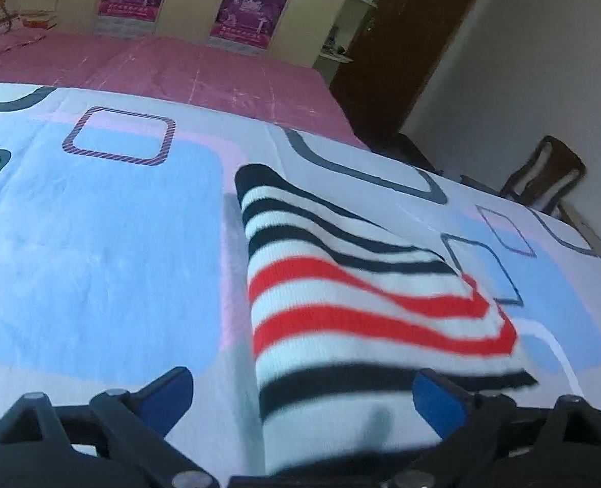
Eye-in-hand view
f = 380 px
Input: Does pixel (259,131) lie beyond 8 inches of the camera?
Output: Yes
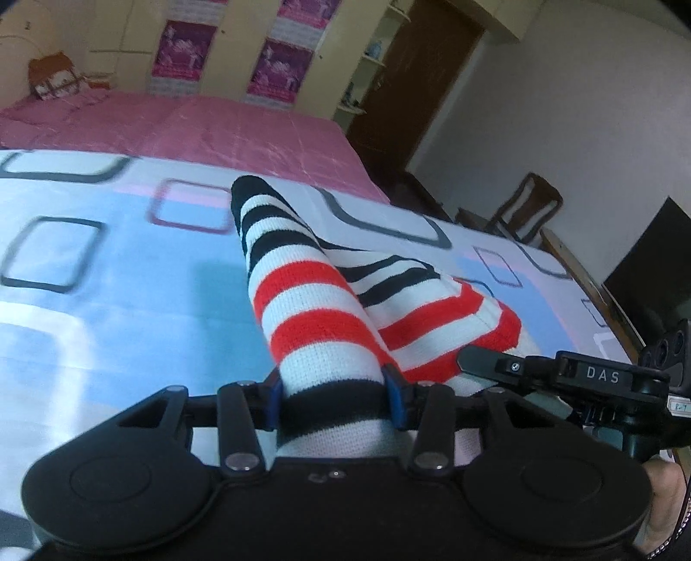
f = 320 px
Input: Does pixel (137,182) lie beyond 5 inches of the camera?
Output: Yes
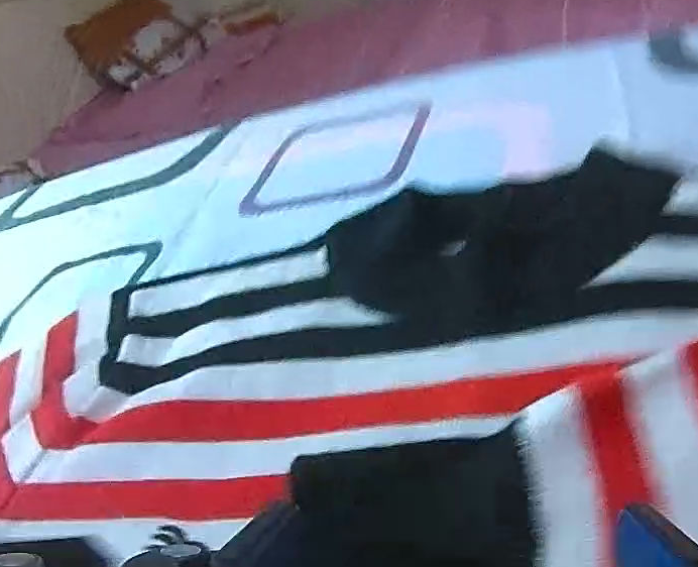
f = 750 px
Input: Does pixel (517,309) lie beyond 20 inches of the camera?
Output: No
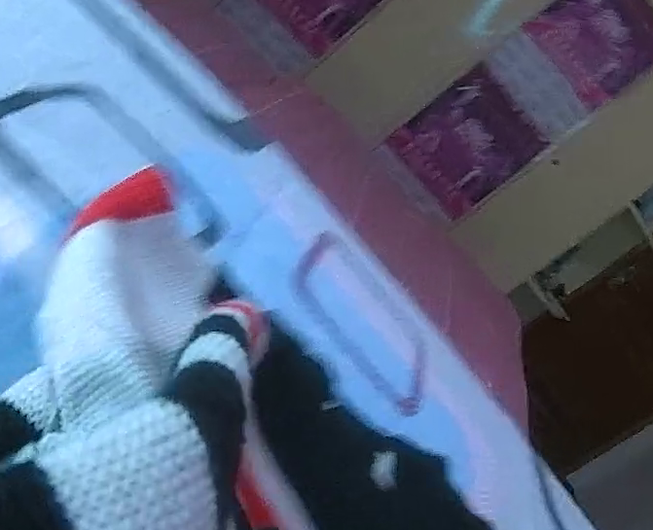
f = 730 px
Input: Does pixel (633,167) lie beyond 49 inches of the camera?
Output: Yes
